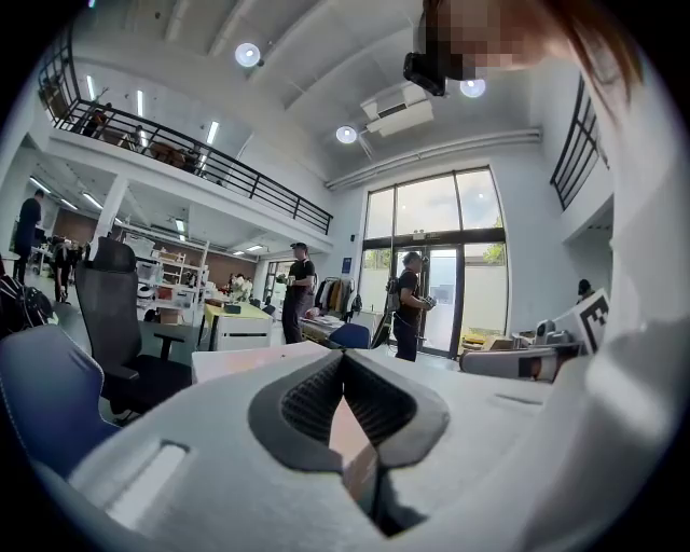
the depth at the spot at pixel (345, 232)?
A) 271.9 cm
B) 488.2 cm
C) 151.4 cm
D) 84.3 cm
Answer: B
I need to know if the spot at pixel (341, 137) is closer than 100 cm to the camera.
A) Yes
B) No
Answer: B
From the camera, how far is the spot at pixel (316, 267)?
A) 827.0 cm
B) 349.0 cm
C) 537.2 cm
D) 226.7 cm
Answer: C
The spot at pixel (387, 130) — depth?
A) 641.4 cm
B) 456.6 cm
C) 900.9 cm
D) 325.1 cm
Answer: D
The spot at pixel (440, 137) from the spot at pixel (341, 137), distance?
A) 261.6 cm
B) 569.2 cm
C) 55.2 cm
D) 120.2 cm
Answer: A
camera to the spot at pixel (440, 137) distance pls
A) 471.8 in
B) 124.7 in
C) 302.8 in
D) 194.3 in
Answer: B
